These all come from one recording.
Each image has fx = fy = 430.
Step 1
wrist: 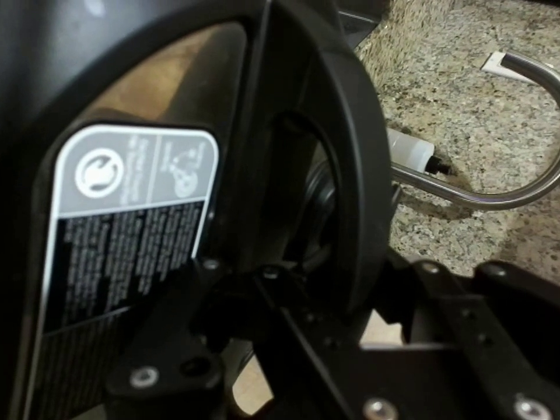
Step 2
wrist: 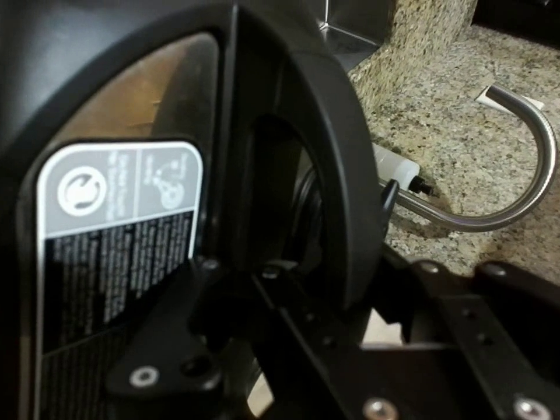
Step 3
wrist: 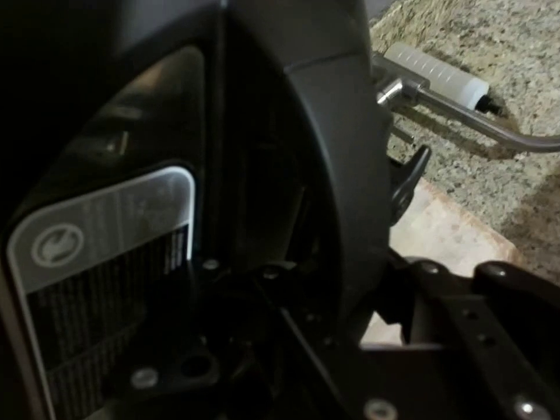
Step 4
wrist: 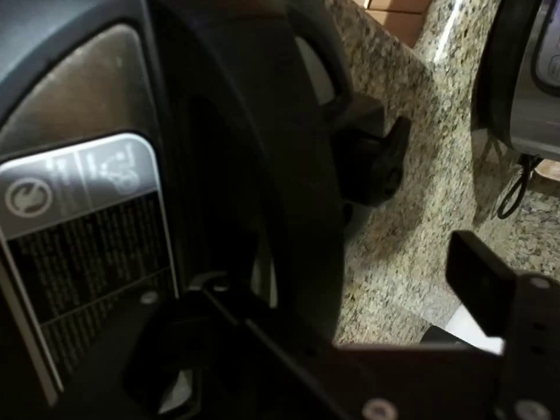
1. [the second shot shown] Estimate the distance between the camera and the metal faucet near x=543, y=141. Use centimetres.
Depth: 57.1 centimeters.
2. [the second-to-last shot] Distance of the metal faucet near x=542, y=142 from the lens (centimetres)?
It's about 58.8 centimeters away.
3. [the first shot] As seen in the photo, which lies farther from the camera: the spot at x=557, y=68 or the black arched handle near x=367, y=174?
The spot at x=557, y=68, by depth.
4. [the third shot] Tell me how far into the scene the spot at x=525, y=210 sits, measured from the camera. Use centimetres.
60.7 centimeters.
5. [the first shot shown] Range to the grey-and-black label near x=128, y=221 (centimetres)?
Its depth is about 10.3 centimeters.
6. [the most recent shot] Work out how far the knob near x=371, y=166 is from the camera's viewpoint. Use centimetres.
The camera is 18.1 centimeters from the knob near x=371, y=166.
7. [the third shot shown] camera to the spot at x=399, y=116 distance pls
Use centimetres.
It's about 71.4 centimeters away.
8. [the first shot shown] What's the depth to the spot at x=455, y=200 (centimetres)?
60.7 centimeters.
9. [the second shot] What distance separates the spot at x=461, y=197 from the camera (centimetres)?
About 71.4 centimeters from the camera.
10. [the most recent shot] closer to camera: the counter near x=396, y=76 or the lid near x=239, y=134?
It's the lid.
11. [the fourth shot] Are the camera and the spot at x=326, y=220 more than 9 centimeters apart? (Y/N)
Y.
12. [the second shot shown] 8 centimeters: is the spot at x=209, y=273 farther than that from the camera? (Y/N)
Y.
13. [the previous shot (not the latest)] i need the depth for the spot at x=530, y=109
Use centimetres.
Roughly 69.2 centimeters.
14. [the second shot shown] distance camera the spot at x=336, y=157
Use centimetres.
About 10.9 centimeters from the camera.
